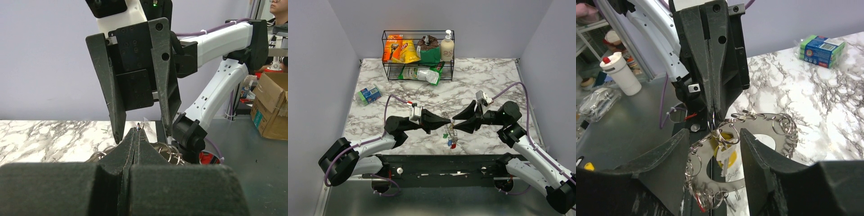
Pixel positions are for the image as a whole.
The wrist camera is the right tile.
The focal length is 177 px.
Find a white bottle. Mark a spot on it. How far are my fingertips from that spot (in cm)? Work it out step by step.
Where the fingertips would meet: at (714, 132), depth ≈ 14.9 cm
White bottle: at (618, 74), depth ≈ 68.4 cm
Forward = object depth − fingertip depth = 68.4 − 14.9 = 53.5 cm
Right of the fingertips ≈ -39.3 cm
Down from the fingertips ≈ -15.4 cm
Total distance = √(forward² + right² + down²) = √(53.5² + (-39.3)² + (-15.4)²) = 68.1 cm
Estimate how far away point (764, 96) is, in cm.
57.1
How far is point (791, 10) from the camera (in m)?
0.658
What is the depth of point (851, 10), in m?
0.665
